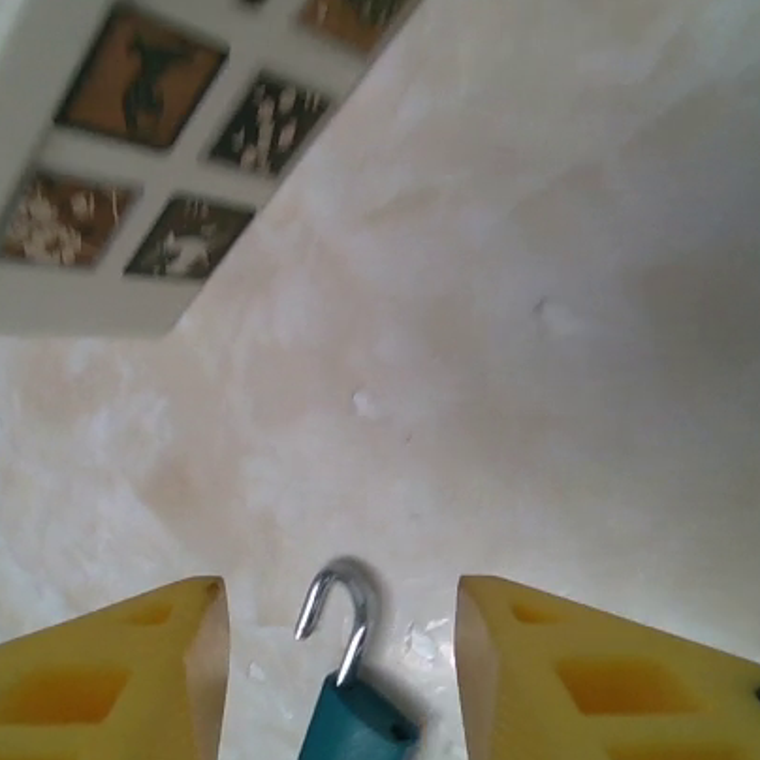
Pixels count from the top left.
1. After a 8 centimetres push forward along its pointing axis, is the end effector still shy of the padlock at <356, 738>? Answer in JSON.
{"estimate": false}
